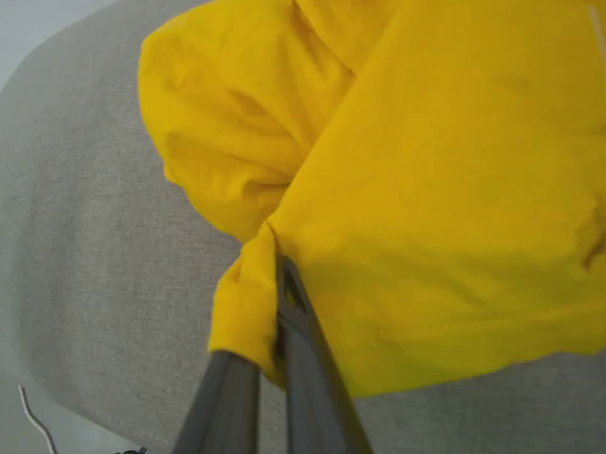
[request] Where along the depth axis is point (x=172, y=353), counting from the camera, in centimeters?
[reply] Approx. 17.8 cm.
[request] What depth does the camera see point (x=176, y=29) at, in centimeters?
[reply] Approx. 15.8 cm.
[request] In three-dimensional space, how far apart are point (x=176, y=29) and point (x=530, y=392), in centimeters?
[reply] Approx. 22.6 cm.
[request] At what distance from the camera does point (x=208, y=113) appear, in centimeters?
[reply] Approx. 14.6 cm.
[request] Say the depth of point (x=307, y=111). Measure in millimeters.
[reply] Approx. 142 mm.
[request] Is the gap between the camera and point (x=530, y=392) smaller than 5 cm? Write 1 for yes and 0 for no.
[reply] 0
